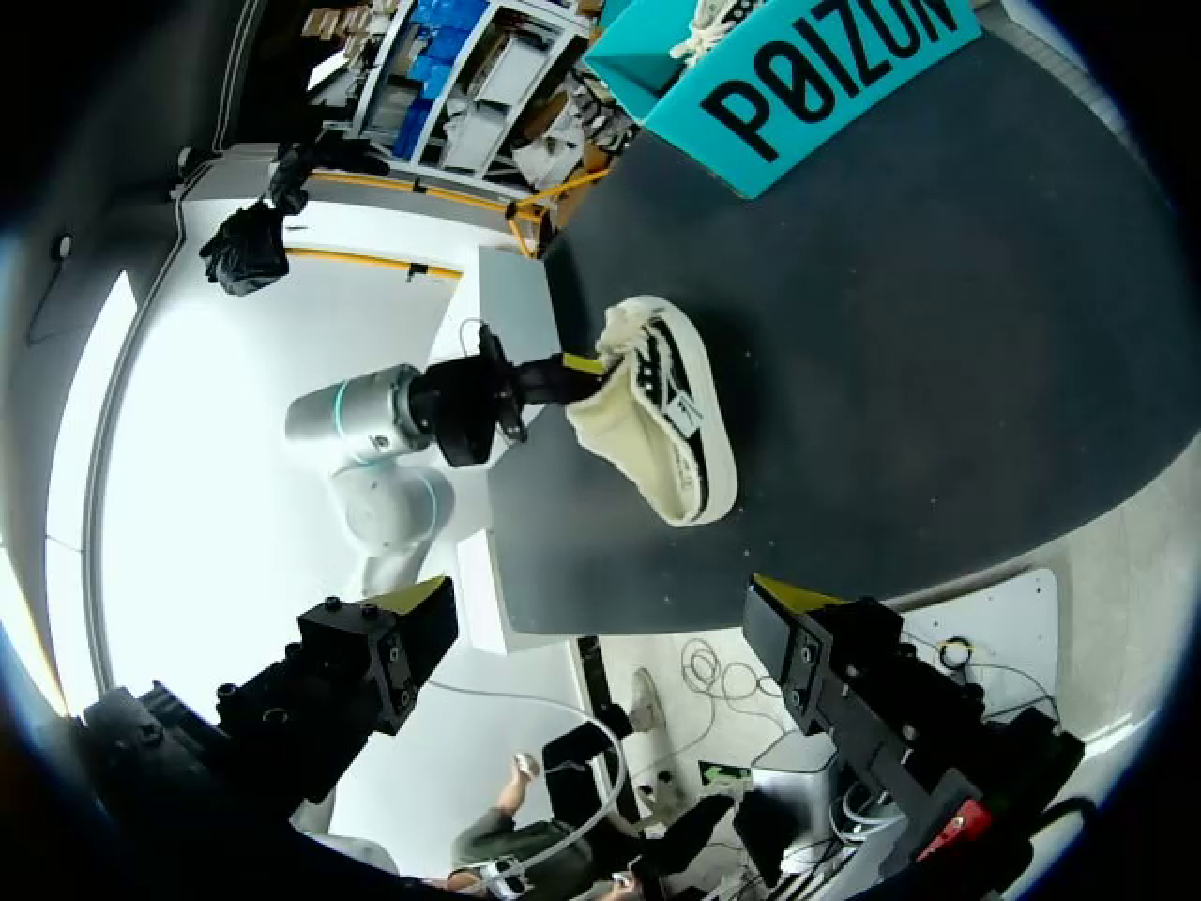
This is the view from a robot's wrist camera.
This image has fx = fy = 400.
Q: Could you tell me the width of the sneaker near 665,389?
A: Side to side, the width of the sneaker near 665,389 is about 13.8 cm.
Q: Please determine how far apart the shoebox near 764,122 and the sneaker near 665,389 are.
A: The direct distance between the shoebox near 764,122 and the sneaker near 665,389 works out to 27.4 cm.
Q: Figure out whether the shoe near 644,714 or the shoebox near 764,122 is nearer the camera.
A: Of the shoebox near 764,122 and the shoe near 644,714, the one in front from the camera's view is the shoebox.
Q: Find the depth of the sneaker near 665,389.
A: The sneaker near 665,389 is at a depth of 35.2 cm.
